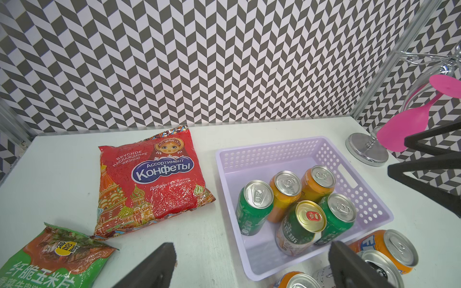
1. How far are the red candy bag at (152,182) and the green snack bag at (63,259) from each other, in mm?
157 mm.
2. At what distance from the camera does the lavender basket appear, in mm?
459 mm.
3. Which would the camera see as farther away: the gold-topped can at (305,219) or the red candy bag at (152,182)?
The red candy bag.
